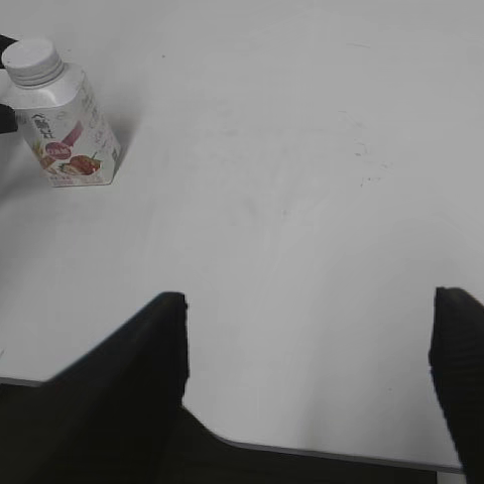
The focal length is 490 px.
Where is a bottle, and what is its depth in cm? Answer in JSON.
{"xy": [65, 125], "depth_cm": 38.3}
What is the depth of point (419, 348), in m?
0.34
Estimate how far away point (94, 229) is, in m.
0.41
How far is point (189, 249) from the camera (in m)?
0.40
